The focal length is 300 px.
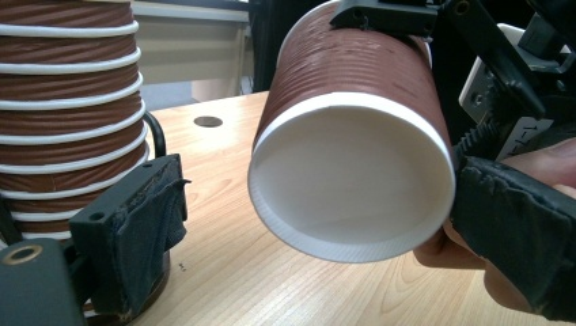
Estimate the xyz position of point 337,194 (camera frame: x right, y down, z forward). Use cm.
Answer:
(1.5, 1.0, 9.0)

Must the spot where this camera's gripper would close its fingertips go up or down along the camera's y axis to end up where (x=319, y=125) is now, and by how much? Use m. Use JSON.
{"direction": "up", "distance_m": 0.017}

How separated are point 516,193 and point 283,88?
7.0 centimetres

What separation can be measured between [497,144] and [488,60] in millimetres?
39

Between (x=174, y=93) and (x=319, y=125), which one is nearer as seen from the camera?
(x=319, y=125)

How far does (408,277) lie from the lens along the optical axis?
0.276 metres

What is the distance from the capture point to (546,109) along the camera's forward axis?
115 mm

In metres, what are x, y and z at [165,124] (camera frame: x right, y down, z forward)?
(-0.201, -0.064, 0.481)

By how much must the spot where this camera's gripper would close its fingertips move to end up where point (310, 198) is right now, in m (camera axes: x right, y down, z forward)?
(-0.003, 0.004, -0.022)

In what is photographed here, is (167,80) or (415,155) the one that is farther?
(167,80)

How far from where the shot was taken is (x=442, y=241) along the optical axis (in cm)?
13.5

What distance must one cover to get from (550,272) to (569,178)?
0.056 m

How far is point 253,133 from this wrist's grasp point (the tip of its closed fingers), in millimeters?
396

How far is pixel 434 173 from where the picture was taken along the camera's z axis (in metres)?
0.081

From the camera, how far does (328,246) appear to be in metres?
0.100

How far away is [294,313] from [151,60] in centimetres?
166.6

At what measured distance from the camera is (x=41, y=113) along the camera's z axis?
0.419 feet

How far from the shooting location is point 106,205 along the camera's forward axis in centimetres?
6.5

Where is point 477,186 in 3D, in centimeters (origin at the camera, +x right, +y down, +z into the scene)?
(5.2, 0.6, 8.1)

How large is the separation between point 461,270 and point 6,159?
14.06 inches

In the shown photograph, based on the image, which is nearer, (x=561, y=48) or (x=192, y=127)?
(x=561, y=48)

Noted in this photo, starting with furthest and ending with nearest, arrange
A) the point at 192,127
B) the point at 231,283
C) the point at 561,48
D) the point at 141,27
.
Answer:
the point at 141,27 > the point at 192,127 > the point at 231,283 > the point at 561,48

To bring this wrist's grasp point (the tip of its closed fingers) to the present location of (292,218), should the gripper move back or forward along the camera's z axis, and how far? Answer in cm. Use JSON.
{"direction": "back", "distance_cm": 1.7}

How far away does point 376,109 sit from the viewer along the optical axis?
0.243 ft

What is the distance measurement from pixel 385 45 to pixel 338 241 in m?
0.070

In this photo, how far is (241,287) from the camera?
0.242 m

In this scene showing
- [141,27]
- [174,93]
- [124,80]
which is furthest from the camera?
[174,93]
